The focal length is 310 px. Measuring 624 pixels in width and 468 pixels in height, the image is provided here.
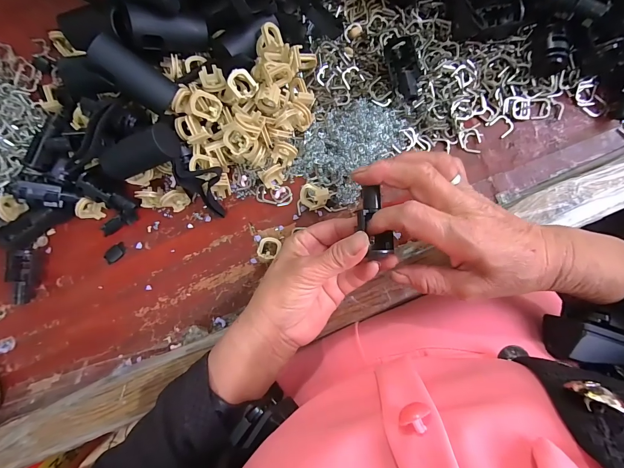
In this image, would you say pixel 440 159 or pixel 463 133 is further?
pixel 463 133

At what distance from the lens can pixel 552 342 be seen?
22.3 cm

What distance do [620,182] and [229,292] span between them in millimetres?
365

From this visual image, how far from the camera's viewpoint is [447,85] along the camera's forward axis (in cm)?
28.1

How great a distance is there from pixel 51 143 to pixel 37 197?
52 millimetres

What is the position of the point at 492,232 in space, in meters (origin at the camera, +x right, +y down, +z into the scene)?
(0.110, -0.001, 0.186)

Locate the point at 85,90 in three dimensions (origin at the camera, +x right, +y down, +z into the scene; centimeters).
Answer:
(-19.8, -12.6, 27.0)

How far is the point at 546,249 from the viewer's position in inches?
7.56

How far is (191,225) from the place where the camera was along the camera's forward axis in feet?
1.024

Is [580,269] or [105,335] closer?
[580,269]

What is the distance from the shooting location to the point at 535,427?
124 mm

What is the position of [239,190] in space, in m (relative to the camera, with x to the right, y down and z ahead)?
(-0.072, -0.044, 0.307)

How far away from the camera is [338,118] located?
28.8 cm

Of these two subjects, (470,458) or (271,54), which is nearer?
(470,458)

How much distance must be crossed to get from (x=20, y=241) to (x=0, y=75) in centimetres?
17.6

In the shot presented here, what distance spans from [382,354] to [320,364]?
2.18 inches

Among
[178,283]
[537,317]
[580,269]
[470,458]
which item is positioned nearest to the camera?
[470,458]

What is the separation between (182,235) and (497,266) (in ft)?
0.909

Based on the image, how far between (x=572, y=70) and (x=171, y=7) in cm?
35.4

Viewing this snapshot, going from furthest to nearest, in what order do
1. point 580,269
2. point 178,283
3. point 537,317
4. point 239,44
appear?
point 178,283
point 239,44
point 537,317
point 580,269

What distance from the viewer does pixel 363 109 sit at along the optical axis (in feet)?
0.929

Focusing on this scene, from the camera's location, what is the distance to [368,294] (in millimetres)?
280

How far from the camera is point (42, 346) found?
31.9cm
